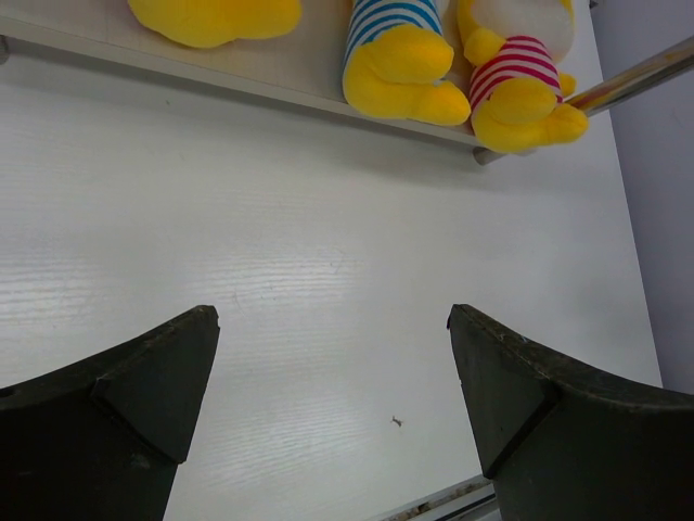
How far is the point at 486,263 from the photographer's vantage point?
48.6 centimetres

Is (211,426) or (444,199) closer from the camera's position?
(211,426)

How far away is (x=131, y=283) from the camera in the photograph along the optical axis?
28.5 cm

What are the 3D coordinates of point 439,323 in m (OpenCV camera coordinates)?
(0.091, 0.058, 0.429)

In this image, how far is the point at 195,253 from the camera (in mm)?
311

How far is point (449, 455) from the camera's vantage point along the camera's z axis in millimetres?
407

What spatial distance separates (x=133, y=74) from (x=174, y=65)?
0.067 metres

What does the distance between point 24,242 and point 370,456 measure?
29.8 cm

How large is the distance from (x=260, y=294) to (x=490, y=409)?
24.7 cm

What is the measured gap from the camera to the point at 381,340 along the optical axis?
0.387 m

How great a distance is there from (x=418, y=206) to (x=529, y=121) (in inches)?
5.19

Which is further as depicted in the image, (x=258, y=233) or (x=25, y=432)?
(x=258, y=233)

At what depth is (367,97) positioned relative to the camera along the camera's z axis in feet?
0.993

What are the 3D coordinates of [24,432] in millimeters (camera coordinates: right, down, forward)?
(-48, 25, 62)

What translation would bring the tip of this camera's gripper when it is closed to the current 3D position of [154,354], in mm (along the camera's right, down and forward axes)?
(-42, 5, -47)

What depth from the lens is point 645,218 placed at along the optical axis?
72.1 centimetres

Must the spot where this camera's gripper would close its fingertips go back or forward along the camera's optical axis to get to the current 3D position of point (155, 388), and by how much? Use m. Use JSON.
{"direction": "back", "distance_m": 0.047}

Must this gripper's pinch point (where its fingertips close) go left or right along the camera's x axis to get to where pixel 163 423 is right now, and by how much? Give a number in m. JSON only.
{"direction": "left", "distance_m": 0.042}

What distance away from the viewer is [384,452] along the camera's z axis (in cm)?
36.8

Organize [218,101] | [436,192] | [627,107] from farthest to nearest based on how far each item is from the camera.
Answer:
[627,107]
[436,192]
[218,101]

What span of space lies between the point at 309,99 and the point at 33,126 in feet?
0.603

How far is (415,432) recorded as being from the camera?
0.390 metres

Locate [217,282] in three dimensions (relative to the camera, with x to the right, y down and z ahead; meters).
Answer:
(-0.099, 0.012, 0.316)

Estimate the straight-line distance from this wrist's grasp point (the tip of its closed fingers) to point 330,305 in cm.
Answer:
21.6

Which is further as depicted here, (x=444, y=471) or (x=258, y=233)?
(x=444, y=471)

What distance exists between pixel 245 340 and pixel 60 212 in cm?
14.9

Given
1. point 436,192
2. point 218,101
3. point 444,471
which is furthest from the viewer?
point 436,192
